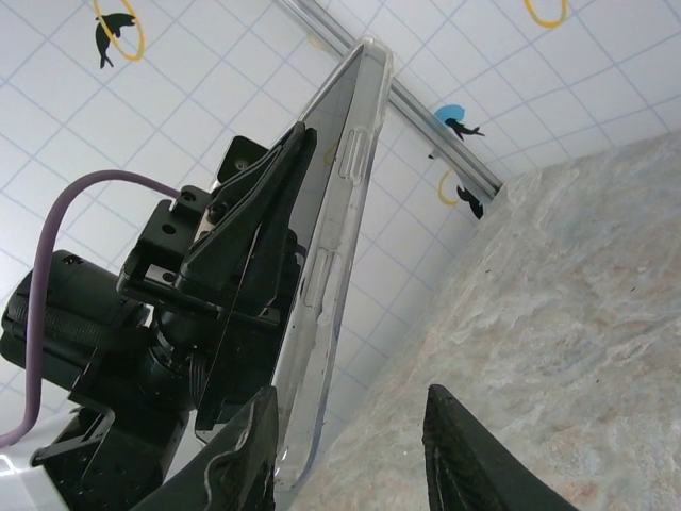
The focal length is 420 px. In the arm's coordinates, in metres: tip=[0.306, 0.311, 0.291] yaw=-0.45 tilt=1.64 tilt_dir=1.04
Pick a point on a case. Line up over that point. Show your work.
Case: at (343, 213)
Where the gripper would land: below the picture
Gap right in the picture ≈ 0.021 m
Gap up in the picture ≈ 0.060 m
Picture right, in the arm's axes = (cos(yaw), sin(yaw)) = (cos(-0.45), sin(-0.45)) = (0.900, -0.435)
Picture up, in the arm's axes = (-sin(yaw), cos(yaw)) = (0.435, 0.900)
Move = gap right · picture right + gap up · picture up = 0.021 · (0.900, -0.435) + 0.060 · (0.435, 0.900) = (0.045, 0.045) m
New position = tip + move = (0.306, 0.311) + (0.045, 0.045) = (0.351, 0.356) m
Length of the move = √(0.045² + 0.045²) = 0.064 m
Lined up before moving (within 0.02 m)? 0.064 ≥ 0.02, so no
